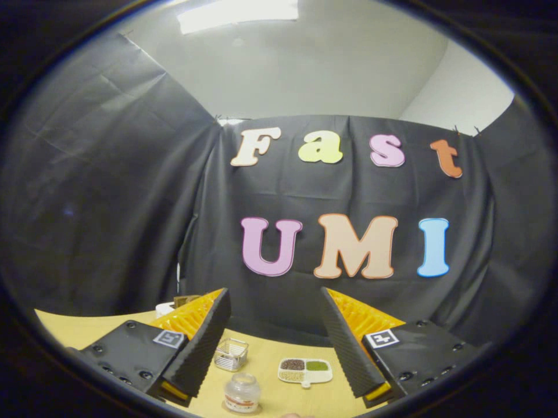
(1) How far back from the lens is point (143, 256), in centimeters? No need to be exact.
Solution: Somewhere near 82 cm.
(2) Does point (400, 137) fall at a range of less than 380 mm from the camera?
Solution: no
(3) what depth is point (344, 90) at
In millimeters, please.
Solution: Depth: 1439 mm.
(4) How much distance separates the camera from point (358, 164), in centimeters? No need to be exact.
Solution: It's roughly 89 cm from the lens.
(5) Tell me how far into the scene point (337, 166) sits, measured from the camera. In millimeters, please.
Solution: 919 mm or so.
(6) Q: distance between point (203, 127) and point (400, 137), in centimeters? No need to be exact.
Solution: Looks like 132 cm.
